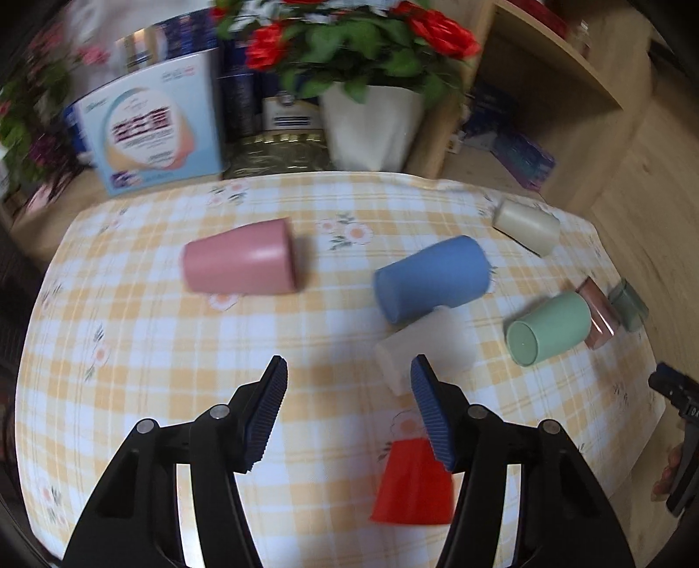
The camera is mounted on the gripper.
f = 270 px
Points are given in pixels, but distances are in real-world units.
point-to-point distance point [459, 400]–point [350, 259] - 0.237 m
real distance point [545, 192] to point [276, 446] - 0.782 m
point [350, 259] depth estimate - 0.302 m
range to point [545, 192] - 0.538 m
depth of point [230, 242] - 0.216 m
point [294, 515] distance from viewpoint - 0.153 m
